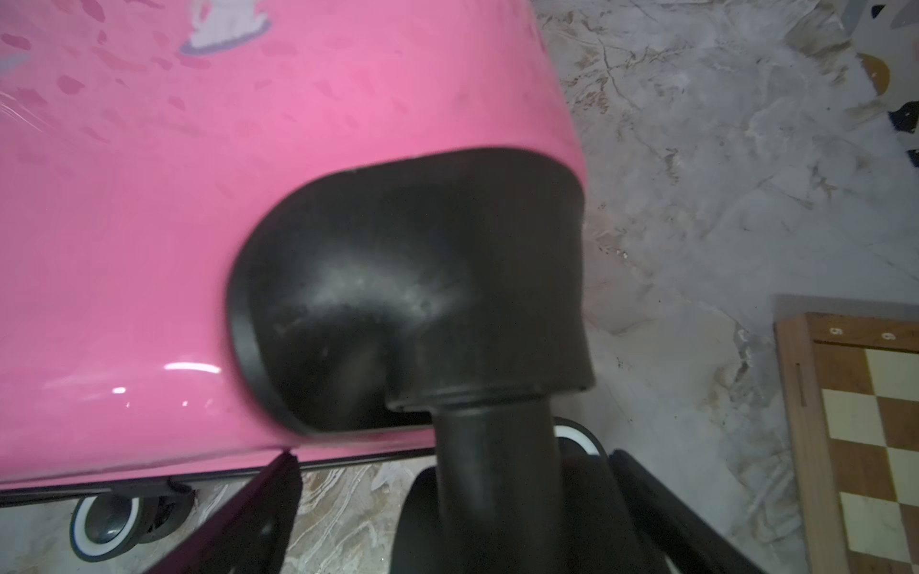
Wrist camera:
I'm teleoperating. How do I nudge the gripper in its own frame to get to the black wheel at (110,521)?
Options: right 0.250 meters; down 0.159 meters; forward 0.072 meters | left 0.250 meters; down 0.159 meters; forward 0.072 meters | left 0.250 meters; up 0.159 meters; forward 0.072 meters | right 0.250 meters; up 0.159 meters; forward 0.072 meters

left 0.250 meters; down 0.159 meters; forward 0.072 meters

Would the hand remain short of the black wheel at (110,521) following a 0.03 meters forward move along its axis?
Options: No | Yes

Yes

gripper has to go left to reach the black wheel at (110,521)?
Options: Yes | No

Yes

